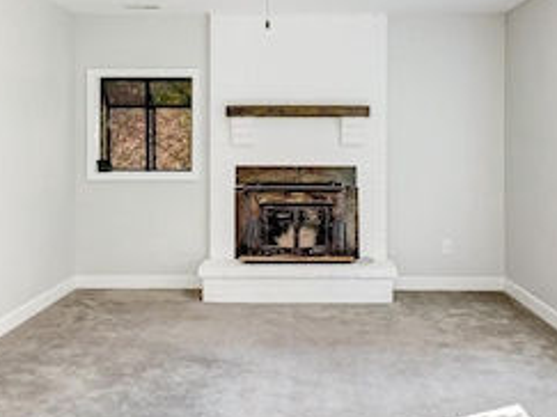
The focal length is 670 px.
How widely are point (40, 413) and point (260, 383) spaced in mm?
1114

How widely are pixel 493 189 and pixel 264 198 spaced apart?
2.04m

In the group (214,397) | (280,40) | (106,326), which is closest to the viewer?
(214,397)

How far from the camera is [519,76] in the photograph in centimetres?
542

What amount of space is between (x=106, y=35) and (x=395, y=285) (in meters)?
3.42

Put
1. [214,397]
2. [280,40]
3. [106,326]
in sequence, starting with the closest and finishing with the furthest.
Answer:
[214,397] < [106,326] < [280,40]

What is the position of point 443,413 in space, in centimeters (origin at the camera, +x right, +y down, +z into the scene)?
(80, 97, 334)

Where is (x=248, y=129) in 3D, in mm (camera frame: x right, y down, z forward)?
(-261, -717, 5887)

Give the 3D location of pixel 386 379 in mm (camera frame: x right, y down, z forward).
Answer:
(598, 923, 3816)

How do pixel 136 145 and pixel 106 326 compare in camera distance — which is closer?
pixel 106 326

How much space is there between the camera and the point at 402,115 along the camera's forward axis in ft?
19.4

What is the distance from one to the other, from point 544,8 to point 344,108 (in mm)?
1788

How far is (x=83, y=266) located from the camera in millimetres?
6136

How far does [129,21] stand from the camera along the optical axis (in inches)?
232

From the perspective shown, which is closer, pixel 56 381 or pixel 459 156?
pixel 56 381

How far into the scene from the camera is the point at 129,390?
12.1 ft

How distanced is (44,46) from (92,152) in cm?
112

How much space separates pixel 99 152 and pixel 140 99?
1.96 feet

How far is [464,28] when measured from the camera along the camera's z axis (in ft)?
19.0

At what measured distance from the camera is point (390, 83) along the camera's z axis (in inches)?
231

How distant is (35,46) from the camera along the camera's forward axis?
506 cm

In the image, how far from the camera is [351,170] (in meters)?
5.91
